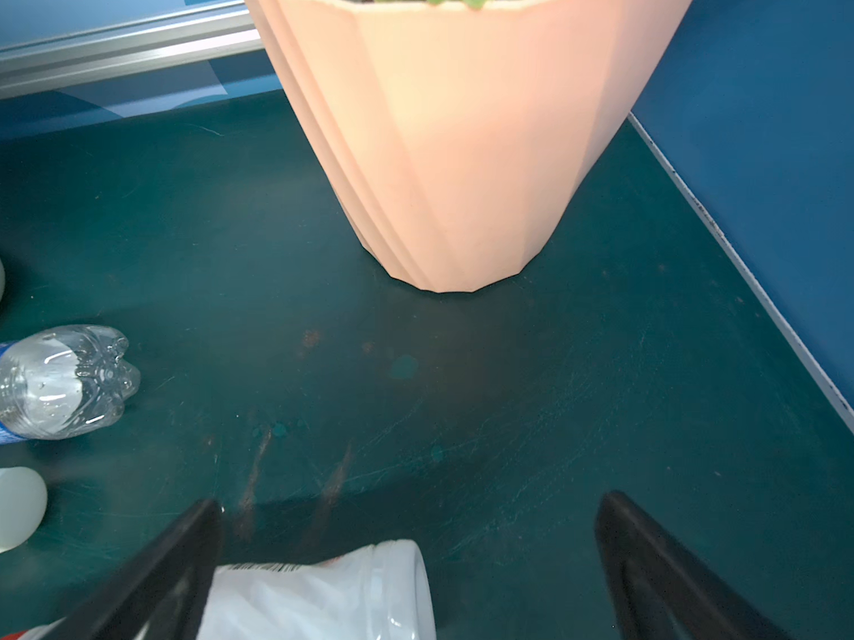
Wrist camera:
Input: Looking through the camera, which side of the bottle at pixel column 51, row 386 does the peach flowerpot sit on, right or left?
Output: right
Input: After a horizontal mirror of the image, is the peach flowerpot found to the right or left of the bottle at pixel column 51, row 386?
Output: left
Input: Cropping slivers off the image's lower edge, which object is lost sooner, the peach flowerpot or the bottle at pixel column 51, row 386?
Output: the bottle
Input: If a fog effect that thickens with distance were added to this image, which of the bottle at pixel column 51, row 386 or the peach flowerpot would stay more clearly visible?
Output: the peach flowerpot
Input: Pulled directly away from the camera, would the peach flowerpot lead the way ahead of the bottle at pixel column 51, row 386?
Output: no
